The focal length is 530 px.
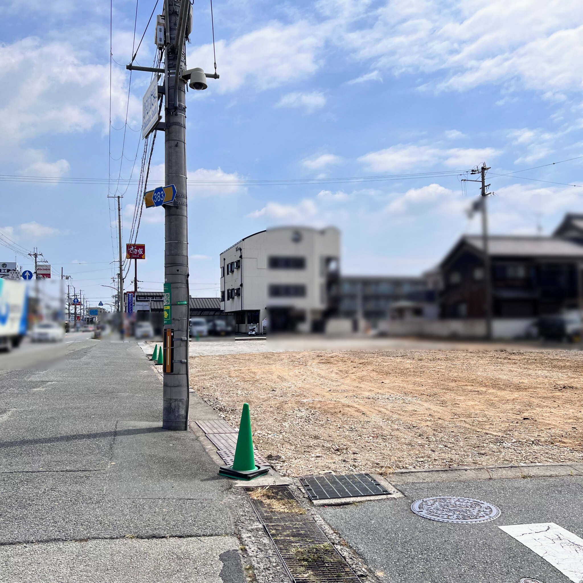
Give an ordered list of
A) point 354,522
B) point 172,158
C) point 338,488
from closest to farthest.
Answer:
point 354,522, point 338,488, point 172,158

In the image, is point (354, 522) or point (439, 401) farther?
point (439, 401)

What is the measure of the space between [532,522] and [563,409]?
827 centimetres

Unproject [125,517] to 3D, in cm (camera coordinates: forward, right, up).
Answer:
(544, -172, -233)

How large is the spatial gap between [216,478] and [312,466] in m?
1.53

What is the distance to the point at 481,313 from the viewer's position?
103 cm

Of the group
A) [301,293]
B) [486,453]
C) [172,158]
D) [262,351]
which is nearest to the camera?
[301,293]

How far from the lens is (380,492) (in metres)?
6.41

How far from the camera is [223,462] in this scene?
7.64 metres

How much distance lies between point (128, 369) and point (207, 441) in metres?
14.1

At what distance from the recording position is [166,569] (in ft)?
14.5

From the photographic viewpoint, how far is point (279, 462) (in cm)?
791

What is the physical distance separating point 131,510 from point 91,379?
13359mm

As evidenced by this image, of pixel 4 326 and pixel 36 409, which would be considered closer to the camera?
pixel 4 326

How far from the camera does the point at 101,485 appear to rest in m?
6.43

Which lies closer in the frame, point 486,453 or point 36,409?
point 486,453

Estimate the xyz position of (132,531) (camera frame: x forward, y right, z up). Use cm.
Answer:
(510, -154, -233)

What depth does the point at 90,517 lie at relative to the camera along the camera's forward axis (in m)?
5.41

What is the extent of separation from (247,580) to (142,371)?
1762cm

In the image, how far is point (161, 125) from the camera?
10.0 meters

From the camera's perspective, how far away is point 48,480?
661 cm

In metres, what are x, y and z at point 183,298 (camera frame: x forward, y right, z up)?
(10.02, -2.05, -0.13)

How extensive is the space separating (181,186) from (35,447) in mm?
5193
